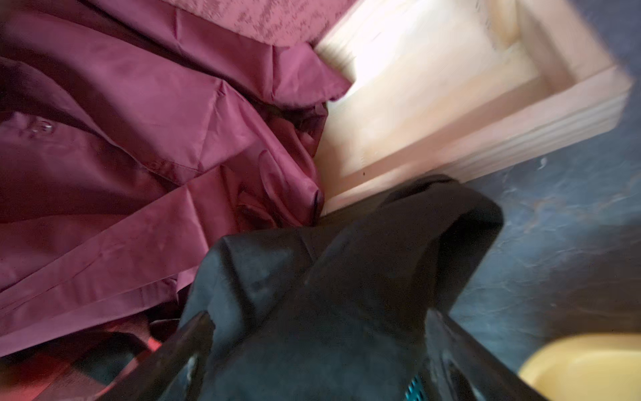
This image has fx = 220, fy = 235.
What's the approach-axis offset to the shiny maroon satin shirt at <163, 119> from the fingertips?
22.2 cm.
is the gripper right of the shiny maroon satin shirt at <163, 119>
Yes.
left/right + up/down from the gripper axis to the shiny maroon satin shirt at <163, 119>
19.1 cm to the left / 4.3 cm up.
